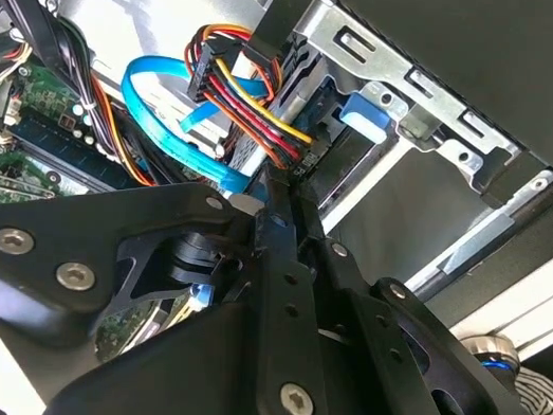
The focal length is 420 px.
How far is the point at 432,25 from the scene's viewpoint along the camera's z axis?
4.47 inches

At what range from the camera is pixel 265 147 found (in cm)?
15.7

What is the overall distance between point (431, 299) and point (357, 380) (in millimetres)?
94

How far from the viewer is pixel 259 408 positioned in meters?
0.061

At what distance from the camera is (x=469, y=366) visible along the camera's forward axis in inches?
4.04

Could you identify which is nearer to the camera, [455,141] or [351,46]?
[351,46]

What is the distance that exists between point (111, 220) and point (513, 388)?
1.460 ft

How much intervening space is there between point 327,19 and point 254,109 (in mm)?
43

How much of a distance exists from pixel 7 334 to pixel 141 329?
0.266m

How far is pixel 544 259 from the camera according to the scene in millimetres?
153

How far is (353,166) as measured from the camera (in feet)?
0.529

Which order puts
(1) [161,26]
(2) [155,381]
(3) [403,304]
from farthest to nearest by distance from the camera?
(1) [161,26], (3) [403,304], (2) [155,381]

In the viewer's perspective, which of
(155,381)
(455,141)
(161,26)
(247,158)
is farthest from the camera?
(161,26)

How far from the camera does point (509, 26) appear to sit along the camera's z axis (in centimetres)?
11.3

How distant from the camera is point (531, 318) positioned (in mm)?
412

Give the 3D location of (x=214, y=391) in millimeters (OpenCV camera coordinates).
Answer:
(-10, 30, 68)

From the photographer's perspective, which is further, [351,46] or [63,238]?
[351,46]

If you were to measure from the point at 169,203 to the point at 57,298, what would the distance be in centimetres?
4.3

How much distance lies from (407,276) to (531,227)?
4.9cm

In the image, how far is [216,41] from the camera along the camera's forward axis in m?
0.150

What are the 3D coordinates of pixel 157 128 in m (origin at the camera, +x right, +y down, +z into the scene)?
(-0.044, -0.029, 0.151)

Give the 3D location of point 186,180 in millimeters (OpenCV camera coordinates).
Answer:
(-57, -17, 263)

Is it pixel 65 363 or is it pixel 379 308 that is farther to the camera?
pixel 379 308
